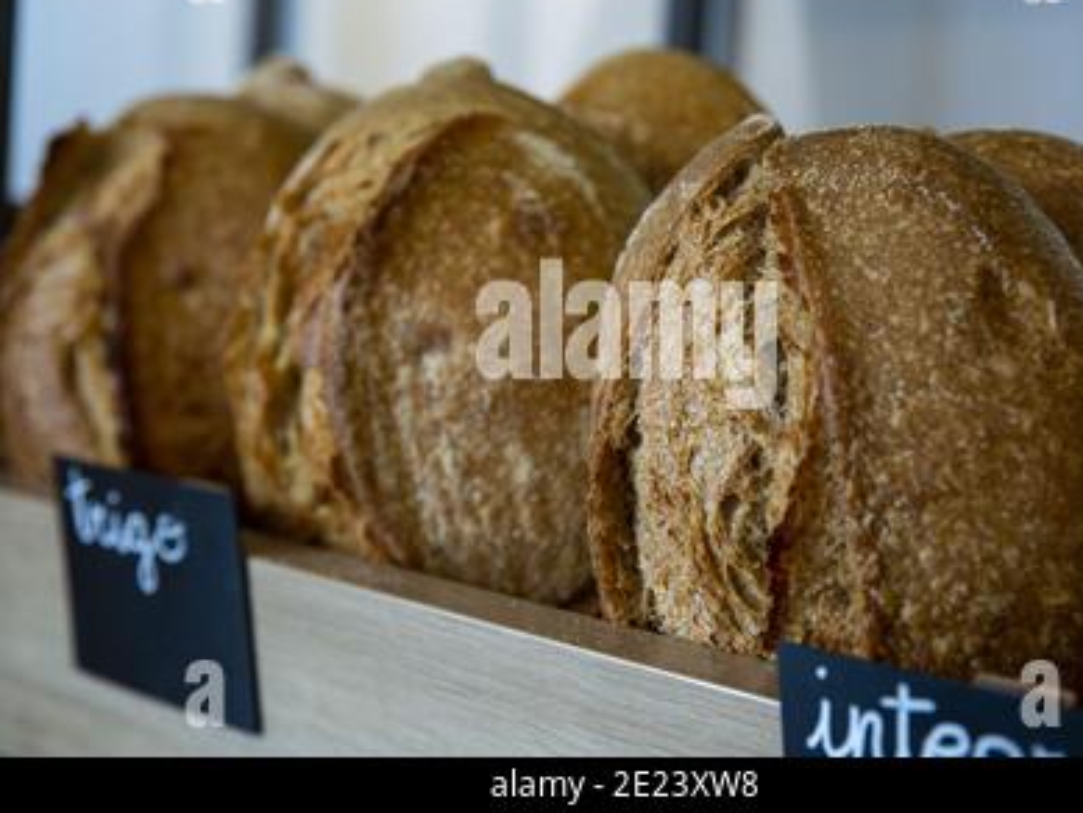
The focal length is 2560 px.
Estimate the true distance between the crusty bread loaf at (870,413) and the small chalkboard label at (936,716).
11.4 cm
